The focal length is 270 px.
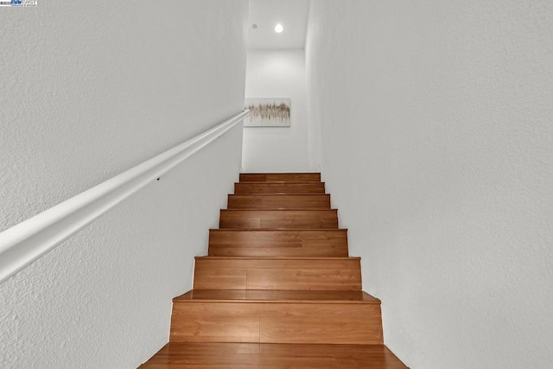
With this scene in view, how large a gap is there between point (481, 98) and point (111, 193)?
952mm

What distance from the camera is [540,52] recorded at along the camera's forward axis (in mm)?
505

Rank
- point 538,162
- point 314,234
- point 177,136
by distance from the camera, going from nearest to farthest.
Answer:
point 538,162 < point 177,136 < point 314,234

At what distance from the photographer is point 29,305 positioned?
1.94 feet

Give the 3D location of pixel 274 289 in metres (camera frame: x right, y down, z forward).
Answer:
(-0.01, 0.61, 1.55)

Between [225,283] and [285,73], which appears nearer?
[225,283]

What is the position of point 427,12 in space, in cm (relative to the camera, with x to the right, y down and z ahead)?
(48, -55, 86)

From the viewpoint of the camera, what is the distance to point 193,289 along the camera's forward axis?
5.17ft

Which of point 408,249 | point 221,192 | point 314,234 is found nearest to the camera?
point 408,249

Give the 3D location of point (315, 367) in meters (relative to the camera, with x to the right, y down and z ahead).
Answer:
(0.15, 0.71, 1.04)

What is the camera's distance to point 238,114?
2.59 meters

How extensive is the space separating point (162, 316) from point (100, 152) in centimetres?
80

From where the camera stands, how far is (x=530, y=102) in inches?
20.5

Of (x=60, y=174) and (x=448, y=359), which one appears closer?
(x=60, y=174)

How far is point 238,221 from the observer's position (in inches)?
87.4

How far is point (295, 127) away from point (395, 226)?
386 cm

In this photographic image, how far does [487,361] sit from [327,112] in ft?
7.83

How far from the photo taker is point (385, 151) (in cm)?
122

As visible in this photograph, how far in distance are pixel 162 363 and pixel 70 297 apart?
56cm

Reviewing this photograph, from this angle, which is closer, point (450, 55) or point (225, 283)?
point (450, 55)

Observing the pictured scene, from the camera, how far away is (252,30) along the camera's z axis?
185 inches

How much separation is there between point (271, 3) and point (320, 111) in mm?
2330

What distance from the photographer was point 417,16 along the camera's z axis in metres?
0.92
